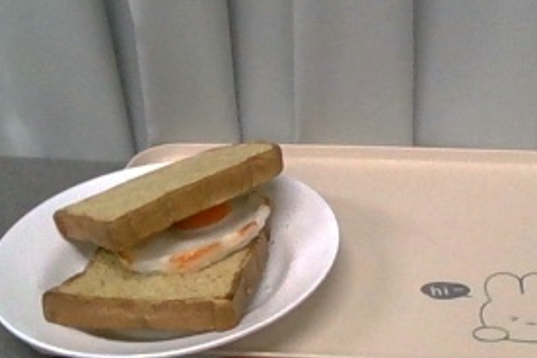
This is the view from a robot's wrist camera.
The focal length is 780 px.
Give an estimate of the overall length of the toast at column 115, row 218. 0.151 meters, roughly.
